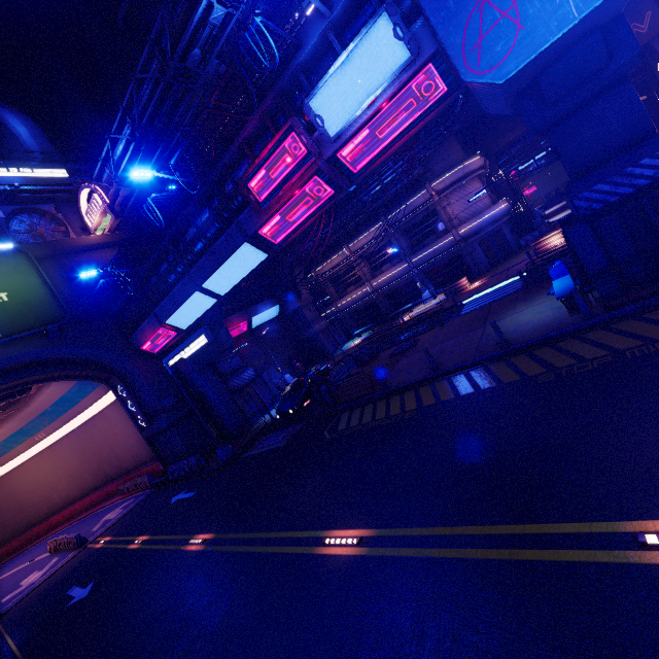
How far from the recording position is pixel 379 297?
3556 cm

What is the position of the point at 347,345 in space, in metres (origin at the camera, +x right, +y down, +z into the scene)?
(1.98, 1.75, 36.12)

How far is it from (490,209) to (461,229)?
2805 millimetres

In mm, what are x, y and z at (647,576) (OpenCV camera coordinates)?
(3965, 3079, 4113)

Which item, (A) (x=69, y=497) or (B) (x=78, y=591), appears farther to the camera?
(A) (x=69, y=497)

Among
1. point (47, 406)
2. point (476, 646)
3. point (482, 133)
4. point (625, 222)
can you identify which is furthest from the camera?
point (482, 133)

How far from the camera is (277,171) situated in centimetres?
1280

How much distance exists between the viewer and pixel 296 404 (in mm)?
20469

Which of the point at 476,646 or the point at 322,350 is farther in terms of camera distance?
the point at 322,350

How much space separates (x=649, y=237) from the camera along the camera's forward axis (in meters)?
10.1

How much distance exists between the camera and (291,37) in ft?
33.9

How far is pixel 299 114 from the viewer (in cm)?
1204

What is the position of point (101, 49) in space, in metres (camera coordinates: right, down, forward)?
(-27.75, -34.02, 40.09)

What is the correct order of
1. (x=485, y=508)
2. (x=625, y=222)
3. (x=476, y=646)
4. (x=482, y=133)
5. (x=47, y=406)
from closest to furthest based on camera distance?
(x=476, y=646), (x=485, y=508), (x=625, y=222), (x=47, y=406), (x=482, y=133)

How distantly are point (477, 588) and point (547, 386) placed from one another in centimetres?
578

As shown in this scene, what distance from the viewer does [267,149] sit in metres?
12.5

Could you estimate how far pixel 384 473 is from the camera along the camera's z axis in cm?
952

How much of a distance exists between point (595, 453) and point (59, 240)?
30.6 meters

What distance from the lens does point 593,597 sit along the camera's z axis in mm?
4215

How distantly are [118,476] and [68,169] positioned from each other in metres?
27.9

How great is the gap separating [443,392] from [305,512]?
629cm

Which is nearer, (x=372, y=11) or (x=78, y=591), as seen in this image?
(x=372, y=11)

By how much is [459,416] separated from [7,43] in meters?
68.3
